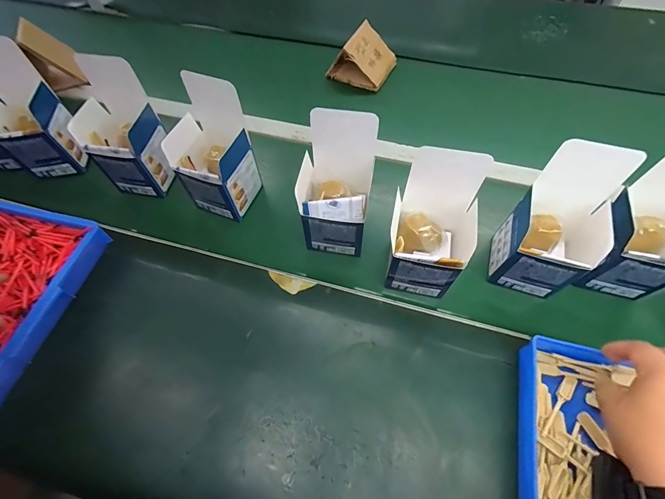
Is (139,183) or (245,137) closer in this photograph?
(245,137)

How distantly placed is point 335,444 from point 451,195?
314mm

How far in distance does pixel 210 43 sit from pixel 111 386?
2.733ft

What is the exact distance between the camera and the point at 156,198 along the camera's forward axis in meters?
0.543

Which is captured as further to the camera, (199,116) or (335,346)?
(199,116)

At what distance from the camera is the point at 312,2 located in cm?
91.1

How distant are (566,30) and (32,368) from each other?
1152 millimetres

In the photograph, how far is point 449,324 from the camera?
16.73 inches

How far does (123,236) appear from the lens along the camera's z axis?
48.7 cm

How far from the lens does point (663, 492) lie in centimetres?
23.0

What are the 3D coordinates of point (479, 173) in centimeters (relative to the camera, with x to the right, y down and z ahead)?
(15.6, -8.0, 35.0)

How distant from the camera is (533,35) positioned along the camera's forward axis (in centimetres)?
74.4

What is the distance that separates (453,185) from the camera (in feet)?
1.236

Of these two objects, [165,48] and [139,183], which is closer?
[139,183]

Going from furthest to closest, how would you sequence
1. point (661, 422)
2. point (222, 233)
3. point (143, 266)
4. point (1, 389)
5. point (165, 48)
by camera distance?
point (165, 48) → point (222, 233) → point (143, 266) → point (1, 389) → point (661, 422)

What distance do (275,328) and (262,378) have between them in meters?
0.065

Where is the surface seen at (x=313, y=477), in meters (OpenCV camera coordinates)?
(-0.020, 0.244, 0.352)

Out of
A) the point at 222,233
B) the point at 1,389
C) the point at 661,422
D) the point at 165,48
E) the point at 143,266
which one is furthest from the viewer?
the point at 165,48

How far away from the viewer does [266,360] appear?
1.430 feet

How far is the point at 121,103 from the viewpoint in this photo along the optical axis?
2.663 ft

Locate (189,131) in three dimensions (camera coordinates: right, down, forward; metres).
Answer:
(-0.198, -0.164, 0.458)

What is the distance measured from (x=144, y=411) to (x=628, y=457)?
1.606 feet

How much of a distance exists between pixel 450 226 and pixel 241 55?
85.4 cm
